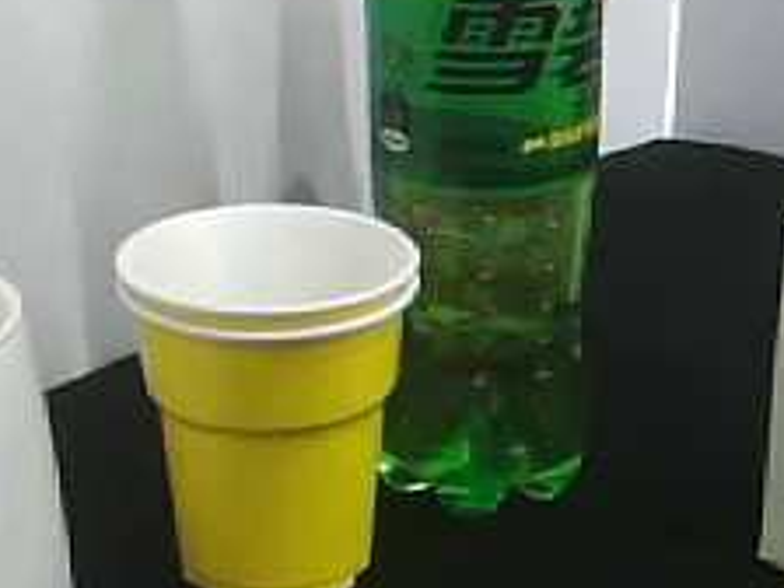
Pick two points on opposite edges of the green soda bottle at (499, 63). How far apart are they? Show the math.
Physical size ≈ 5.9 cm
Opposite edges: (369, 63), (600, 63)
Apparent size = 600 − 369 = 231 px
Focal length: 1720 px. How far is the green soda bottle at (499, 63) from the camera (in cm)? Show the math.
Distance from the camera = focal length × physical size / apparent size = 1720 × 5.9 / 231 = 43.9 cm
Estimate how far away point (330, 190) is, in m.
0.636
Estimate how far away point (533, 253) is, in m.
0.450
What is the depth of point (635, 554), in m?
0.451
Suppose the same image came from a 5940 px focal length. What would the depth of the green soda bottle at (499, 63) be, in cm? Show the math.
Distance from the camera = focal length × physical size / apparent size = 5940 × 5.9 / 231 = 151.7 cm
